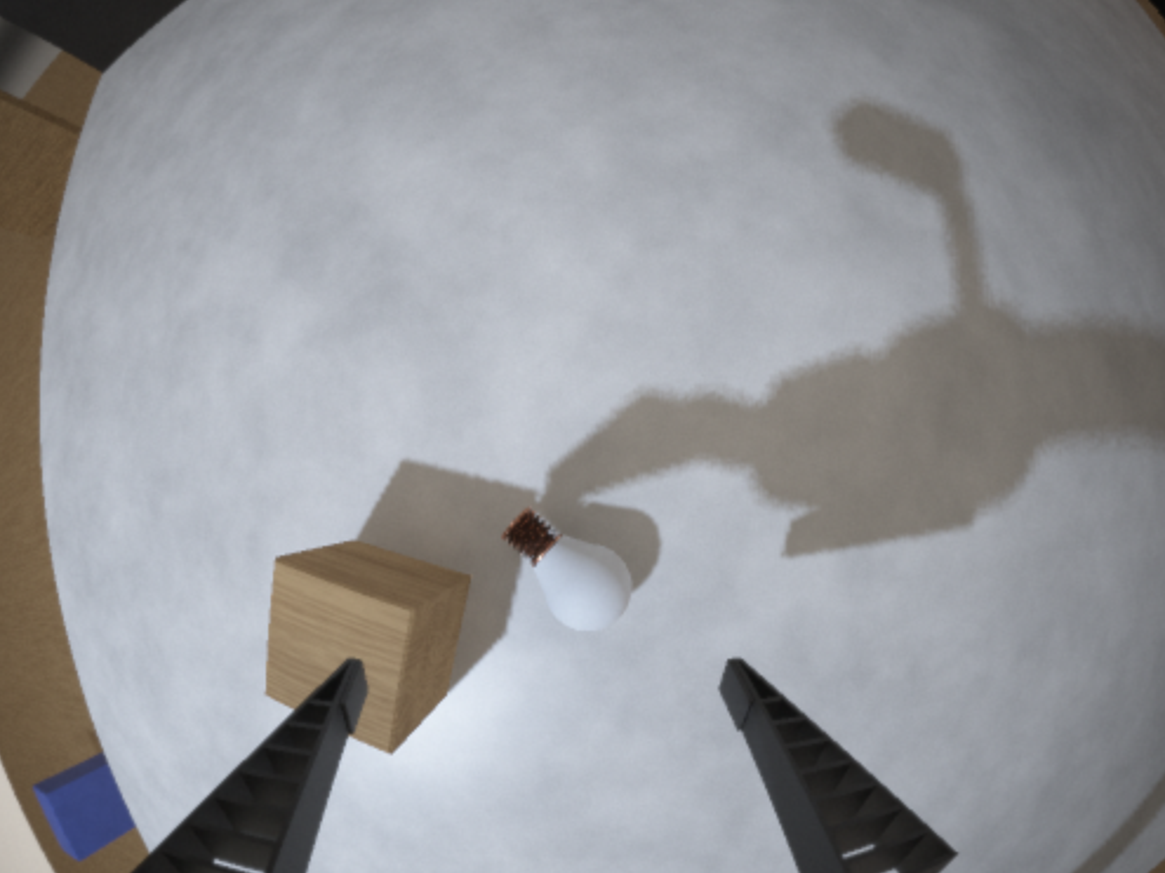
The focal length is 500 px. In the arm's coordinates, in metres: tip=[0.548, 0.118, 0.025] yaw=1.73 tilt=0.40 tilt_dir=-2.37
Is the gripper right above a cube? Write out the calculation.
Cube: pixel (370, 624)
Going straight down, the gripper lands at: (577, 616)
Gap right in the picture ~ -0.062 m
Gap up in the picture ~ 0.008 m
Picture right, in the arm's axes = (cos(yaw), sin(yaw)) = (cos(1.73), sin(1.73)) = (-0.159, 0.987)
Picture up, in the arm's axes = (-sin(yaw), cos(yaw)) = (-0.987, -0.159)
Move = gap right * picture right + gap up * picture up = -0.062 * (-0.159, 0.987) + 0.008 * (-0.987, -0.159) = (0.002, -0.062) m
New position = tip + move = (0.548, 0.118) + (0.002, -0.062) = (0.550, 0.056) m
Distance to move = sqrt(0.002**2 + (-0.062)**2) = 0.062 m
Lined up (within 0.02 m)? 0.062 >= 0.02, so no
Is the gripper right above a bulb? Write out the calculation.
Bulb: pixel (573, 572)
Going straight down, the gripper lands at: (577, 616)
Gap right in the picture ~ 0.002 m
Gap up in the picture ~ 0.024 m
Picture right, in the arm's axes = (cos(yaw), sin(yaw)) = (cos(1.73), sin(1.73)) = (-0.159, 0.987)
Picture up, in the arm's axes = (-sin(yaw), cos(yaw)) = (-0.987, -0.159)
Move = gap right * picture right + gap up * picture up = 0.002 * (-0.159, 0.987) + 0.024 * (-0.987, -0.159) = (-0.024, -0.002) m
New position = tip + move = (0.548, 0.118) + (-0.024, -0.002) = (0.524, 0.116) m
Distance to move = sqrt((-0.024)**2 + (-0.002)**2) = 0.024 m
Lined up (within 0.02 m)? 0.024 >= 0.02, so no
